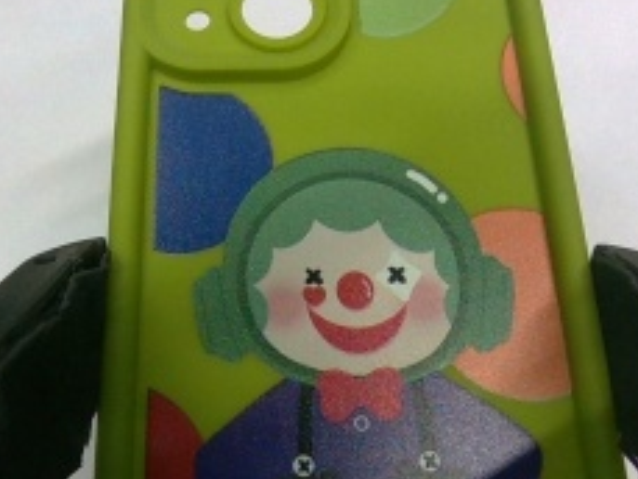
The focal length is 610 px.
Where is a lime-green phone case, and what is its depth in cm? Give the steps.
Pixel: (358, 441)
Edge pixels: (115, 256), (583, 256)
Size in pixels = 583 − 115 = 468 px
True size ≈ 6.6 cm
Depth = focal length × true size / size in pixels = 610 × 6.6 / 468 = 8.6 cm
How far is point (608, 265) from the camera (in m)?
0.083
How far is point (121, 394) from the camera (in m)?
0.080
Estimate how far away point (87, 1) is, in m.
0.235
